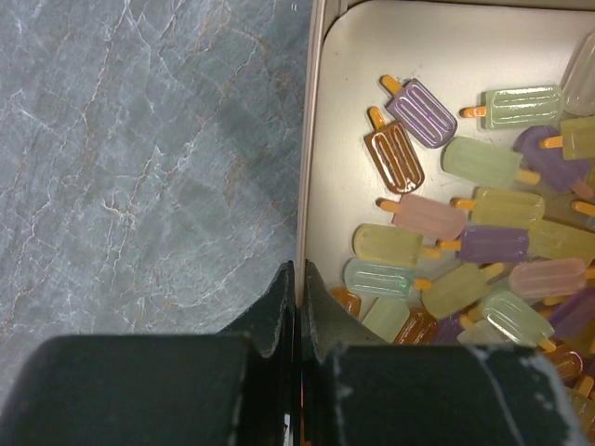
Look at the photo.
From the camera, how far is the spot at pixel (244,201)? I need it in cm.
18.7
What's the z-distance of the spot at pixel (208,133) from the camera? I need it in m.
0.180
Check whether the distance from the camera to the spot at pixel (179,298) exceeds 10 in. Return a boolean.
False
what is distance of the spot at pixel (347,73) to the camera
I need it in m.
0.139
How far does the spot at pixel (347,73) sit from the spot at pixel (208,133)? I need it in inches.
3.0
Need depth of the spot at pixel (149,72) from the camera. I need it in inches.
7.0
